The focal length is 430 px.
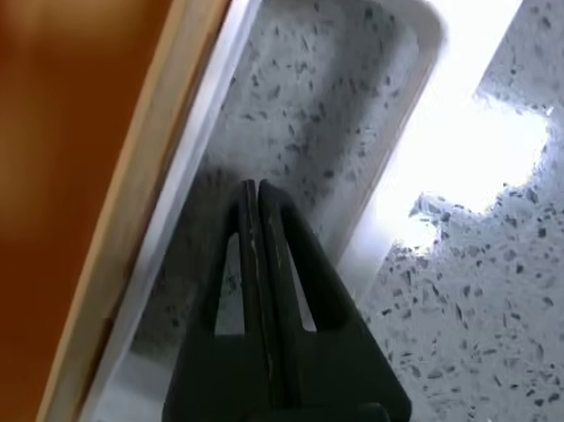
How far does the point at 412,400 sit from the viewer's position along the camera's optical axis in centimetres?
16.4

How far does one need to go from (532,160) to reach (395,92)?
4.9 centimetres

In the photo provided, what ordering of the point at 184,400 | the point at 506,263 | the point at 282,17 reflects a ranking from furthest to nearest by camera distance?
the point at 506,263 > the point at 282,17 > the point at 184,400

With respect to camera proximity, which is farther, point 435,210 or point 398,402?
point 435,210

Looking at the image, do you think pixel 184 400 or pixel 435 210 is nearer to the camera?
pixel 184 400

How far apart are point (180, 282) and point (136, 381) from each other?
0.142 ft

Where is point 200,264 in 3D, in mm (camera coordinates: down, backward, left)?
(19, -150, 29)

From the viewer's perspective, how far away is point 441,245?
5.97 inches

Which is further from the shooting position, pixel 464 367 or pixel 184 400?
pixel 464 367

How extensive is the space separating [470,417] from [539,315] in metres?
0.04

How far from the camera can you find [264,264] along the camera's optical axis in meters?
0.09

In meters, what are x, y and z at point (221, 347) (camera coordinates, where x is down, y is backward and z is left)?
(0.025, -0.076, 0.011)

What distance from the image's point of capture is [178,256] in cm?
14.8

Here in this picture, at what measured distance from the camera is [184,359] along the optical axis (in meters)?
0.07

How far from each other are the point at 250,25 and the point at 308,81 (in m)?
0.03

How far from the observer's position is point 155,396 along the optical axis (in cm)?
15.5

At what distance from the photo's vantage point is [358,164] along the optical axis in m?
0.14

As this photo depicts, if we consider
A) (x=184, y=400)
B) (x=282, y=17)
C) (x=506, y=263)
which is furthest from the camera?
(x=506, y=263)

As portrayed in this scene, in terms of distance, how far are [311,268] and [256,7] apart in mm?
83

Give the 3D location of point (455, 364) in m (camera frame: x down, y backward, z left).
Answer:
(0.055, -0.162, -0.061)

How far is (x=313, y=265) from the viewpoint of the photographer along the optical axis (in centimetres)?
9.6

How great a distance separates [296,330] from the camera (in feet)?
0.26

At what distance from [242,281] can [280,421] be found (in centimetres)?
3.3
